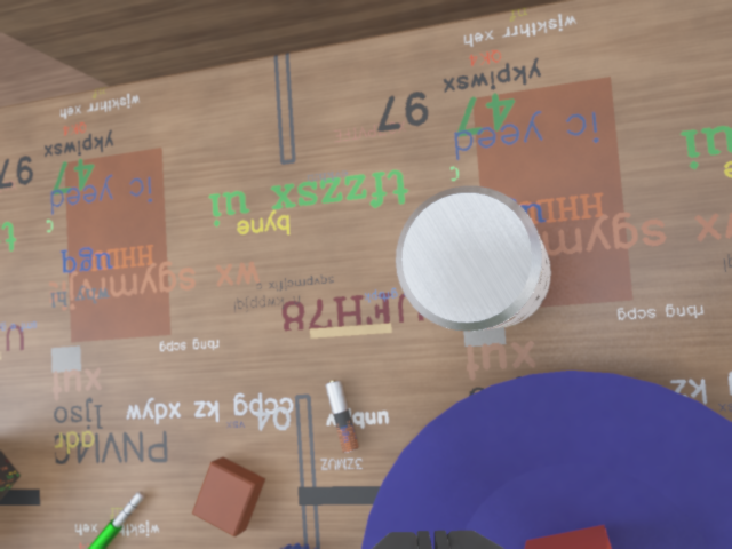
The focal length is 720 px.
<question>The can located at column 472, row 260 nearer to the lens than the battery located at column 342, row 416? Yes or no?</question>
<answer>yes</answer>
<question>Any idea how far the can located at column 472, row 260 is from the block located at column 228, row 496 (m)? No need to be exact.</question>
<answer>0.24</answer>
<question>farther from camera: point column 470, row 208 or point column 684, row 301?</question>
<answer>point column 684, row 301</answer>
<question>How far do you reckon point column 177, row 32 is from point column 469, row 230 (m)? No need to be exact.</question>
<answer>0.61</answer>
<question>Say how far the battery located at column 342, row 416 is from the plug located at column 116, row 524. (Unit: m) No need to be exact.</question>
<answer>0.18</answer>
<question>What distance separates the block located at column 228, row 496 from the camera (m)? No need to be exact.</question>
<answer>0.46</answer>
